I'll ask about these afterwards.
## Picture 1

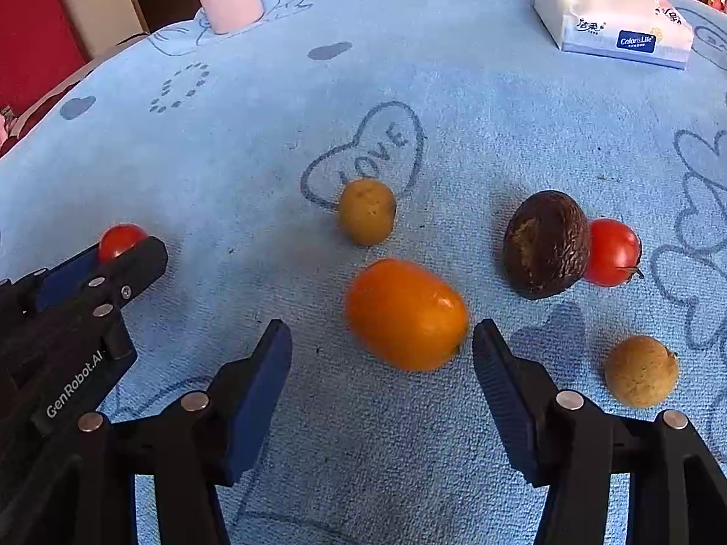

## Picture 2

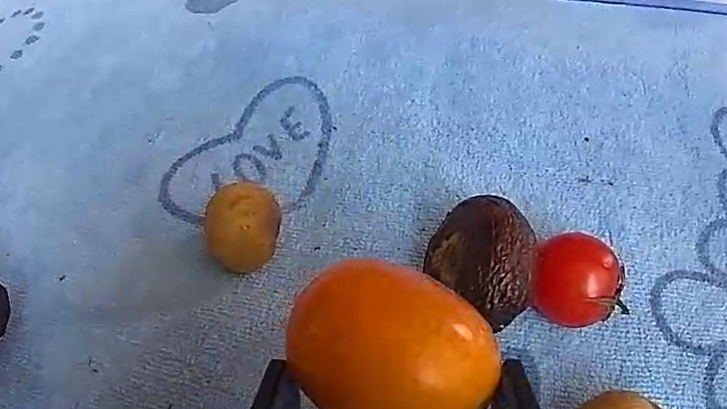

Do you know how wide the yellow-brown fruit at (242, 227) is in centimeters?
The physical width of the yellow-brown fruit at (242, 227) comes out to 2.4 cm.
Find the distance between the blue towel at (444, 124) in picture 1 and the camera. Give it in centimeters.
The distance from the camera to the blue towel at (444, 124) in picture 1 comes out to 20.2 cm.
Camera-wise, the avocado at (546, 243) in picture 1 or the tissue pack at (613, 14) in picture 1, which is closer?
Of the avocado at (546, 243) in picture 1 and the tissue pack at (613, 14) in picture 1, nearest the camera position is the avocado.
